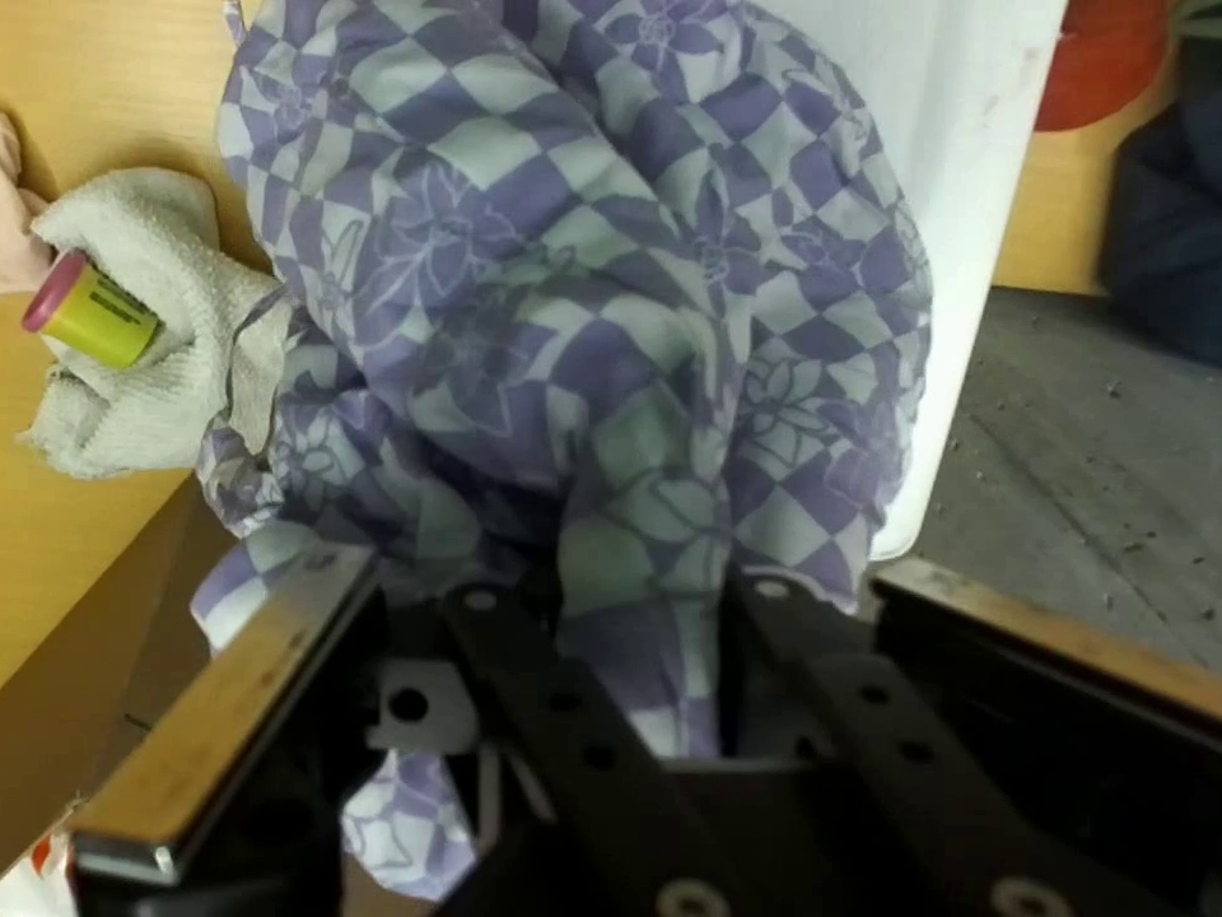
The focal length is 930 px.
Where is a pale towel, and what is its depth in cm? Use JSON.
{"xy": [122, 418], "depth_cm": 50.2}
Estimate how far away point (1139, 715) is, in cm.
10.0
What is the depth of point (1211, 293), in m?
0.486
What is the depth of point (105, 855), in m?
0.080
